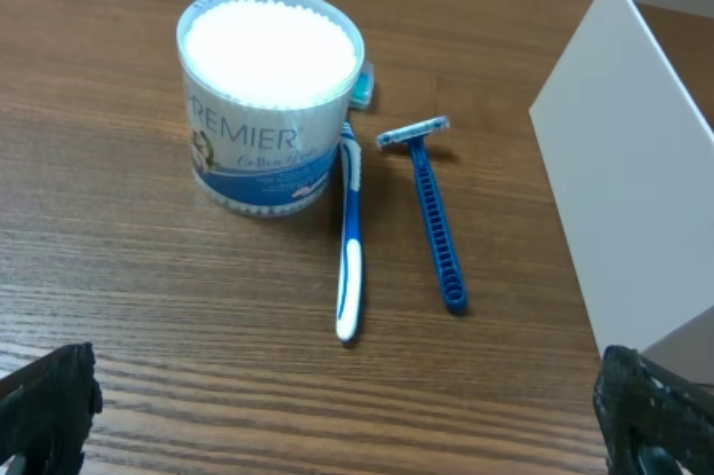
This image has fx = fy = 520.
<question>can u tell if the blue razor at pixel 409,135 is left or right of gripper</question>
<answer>right</answer>
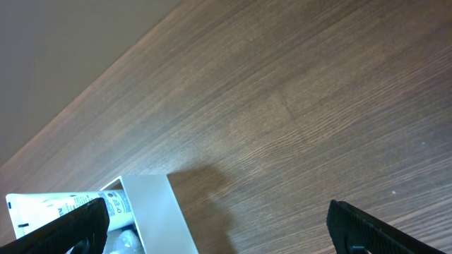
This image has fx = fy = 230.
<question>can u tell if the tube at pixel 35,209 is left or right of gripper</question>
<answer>left</answer>
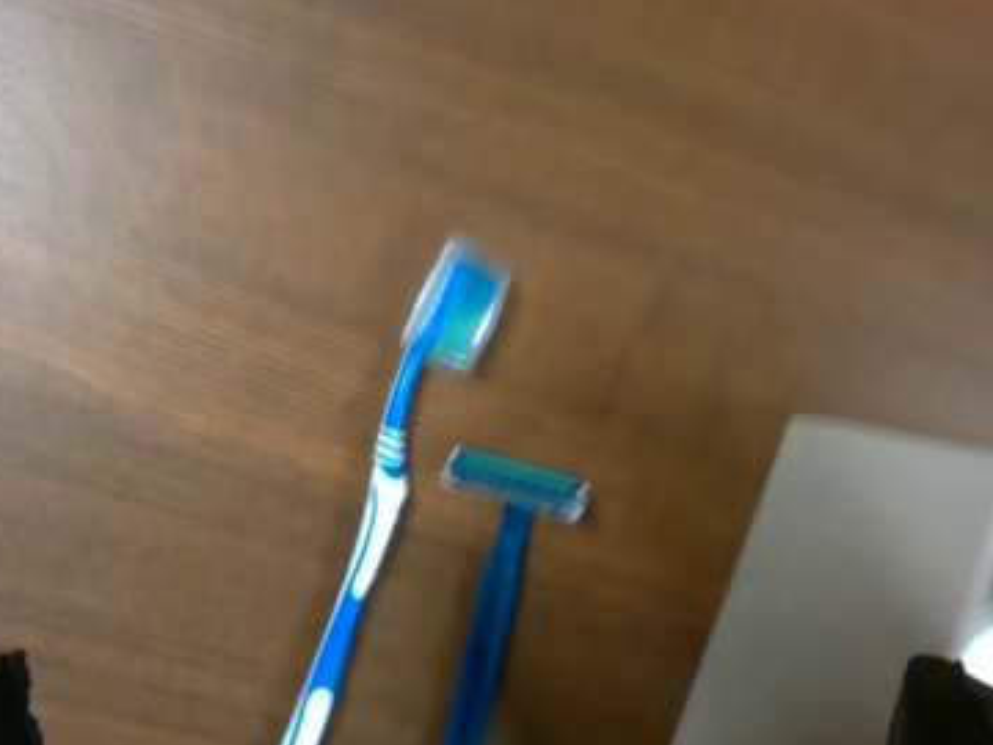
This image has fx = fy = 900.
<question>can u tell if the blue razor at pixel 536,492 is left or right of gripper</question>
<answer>right</answer>
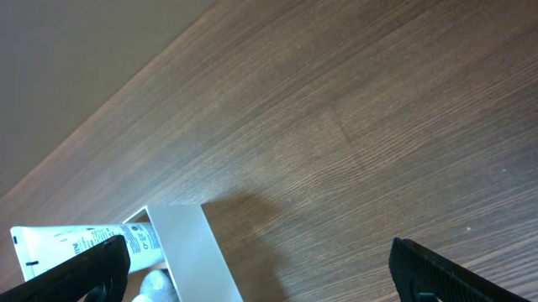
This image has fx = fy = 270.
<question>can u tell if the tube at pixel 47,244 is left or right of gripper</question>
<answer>left</answer>
